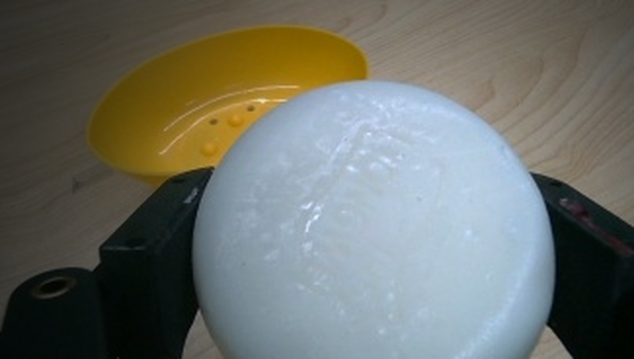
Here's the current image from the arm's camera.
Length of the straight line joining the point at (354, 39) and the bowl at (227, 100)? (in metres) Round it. 0.12
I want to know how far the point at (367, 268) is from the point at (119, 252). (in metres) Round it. 0.04
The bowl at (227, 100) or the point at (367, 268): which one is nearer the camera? point at (367, 268)
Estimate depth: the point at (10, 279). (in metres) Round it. 0.19
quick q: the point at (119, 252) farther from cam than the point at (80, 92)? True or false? false
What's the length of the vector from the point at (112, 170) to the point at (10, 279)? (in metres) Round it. 0.07
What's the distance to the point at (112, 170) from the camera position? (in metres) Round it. 0.22
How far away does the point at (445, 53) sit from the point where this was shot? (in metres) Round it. 0.29
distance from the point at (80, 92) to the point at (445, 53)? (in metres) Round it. 0.24
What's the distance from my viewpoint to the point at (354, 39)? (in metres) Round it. 0.29
